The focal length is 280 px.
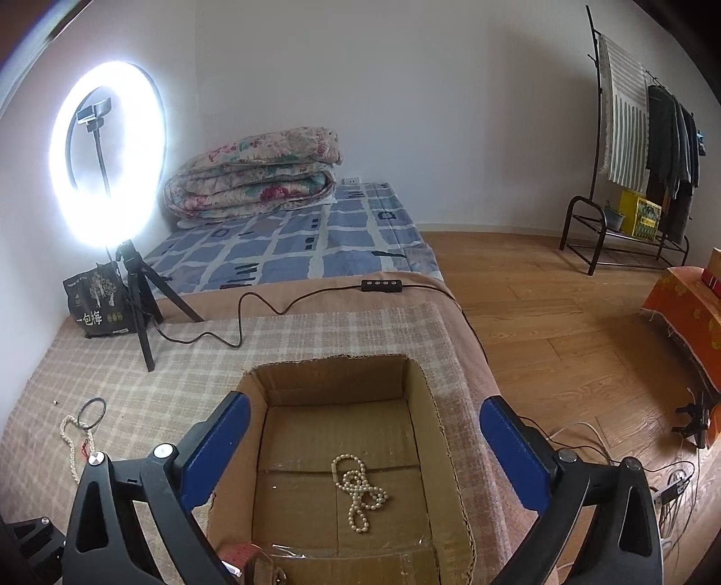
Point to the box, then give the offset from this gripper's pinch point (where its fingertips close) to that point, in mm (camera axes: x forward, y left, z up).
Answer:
[424,396], offset (101, -52, -36)

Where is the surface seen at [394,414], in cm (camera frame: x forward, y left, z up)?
(26.8, -3.2, -10.3)

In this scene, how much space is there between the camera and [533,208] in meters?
1.454

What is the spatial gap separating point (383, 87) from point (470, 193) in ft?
2.570

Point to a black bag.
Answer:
(97, 302)

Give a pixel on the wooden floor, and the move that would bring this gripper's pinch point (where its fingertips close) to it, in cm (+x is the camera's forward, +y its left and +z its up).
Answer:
(563, 342), offset (64.7, -69.7, -6.7)

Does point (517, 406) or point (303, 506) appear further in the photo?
point (517, 406)

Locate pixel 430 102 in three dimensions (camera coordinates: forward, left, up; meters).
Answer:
(1.116, -0.353, 1.102)

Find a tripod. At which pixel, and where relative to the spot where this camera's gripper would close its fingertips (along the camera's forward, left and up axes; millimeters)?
[135, 279], offset (188, 349, 88)

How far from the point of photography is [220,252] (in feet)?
2.349

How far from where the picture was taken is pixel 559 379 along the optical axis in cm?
65.8

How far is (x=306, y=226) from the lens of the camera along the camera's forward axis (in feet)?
2.691

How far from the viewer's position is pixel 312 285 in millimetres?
495

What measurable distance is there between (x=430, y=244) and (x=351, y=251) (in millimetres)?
906

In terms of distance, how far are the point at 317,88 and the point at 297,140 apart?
58.8 centimetres

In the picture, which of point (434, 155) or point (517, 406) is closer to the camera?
point (517, 406)

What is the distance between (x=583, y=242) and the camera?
1.424 metres

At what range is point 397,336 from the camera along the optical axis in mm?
373

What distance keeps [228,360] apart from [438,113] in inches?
58.97

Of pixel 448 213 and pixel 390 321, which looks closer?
pixel 390 321

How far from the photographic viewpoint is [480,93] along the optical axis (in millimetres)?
1057
